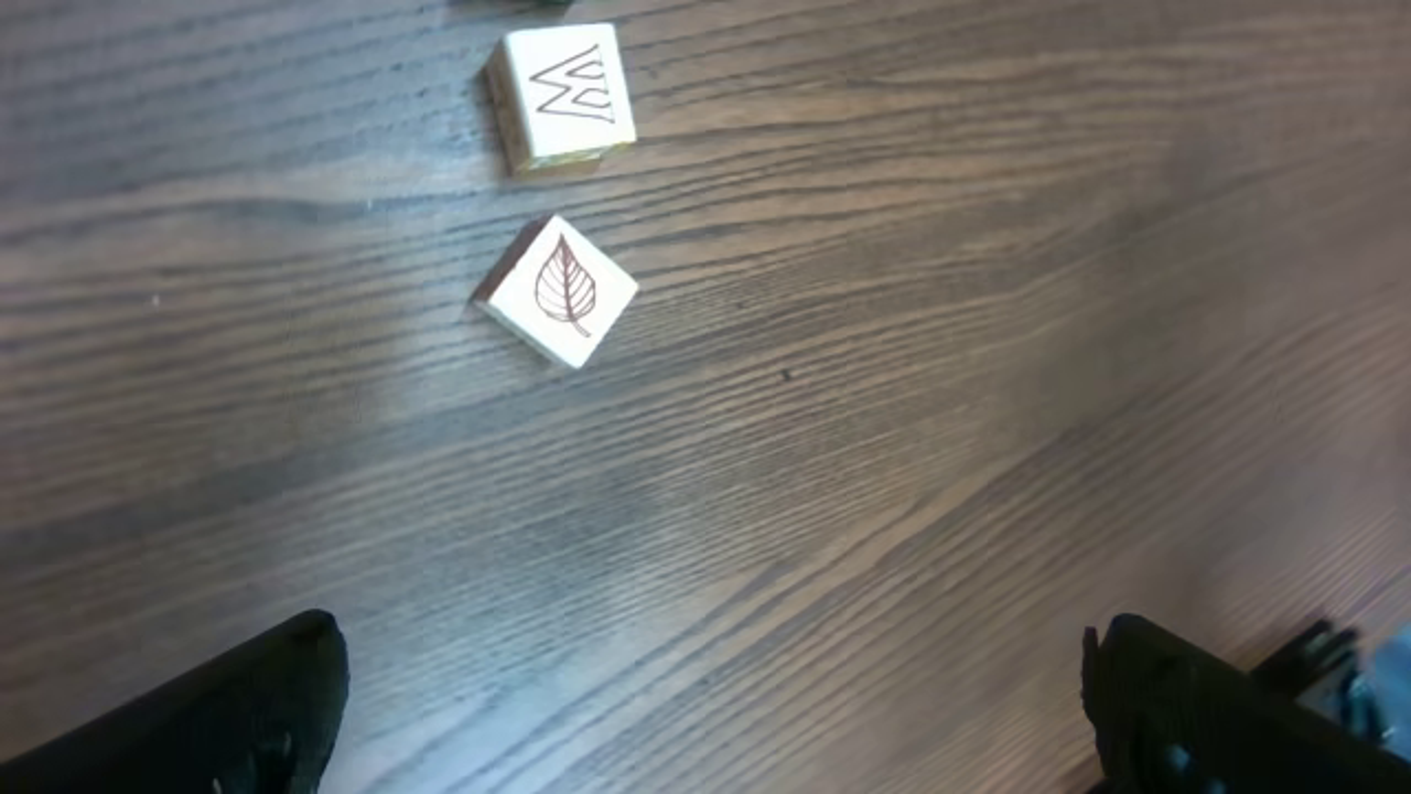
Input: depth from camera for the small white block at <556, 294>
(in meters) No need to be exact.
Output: 0.19 m
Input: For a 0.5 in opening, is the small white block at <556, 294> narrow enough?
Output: No
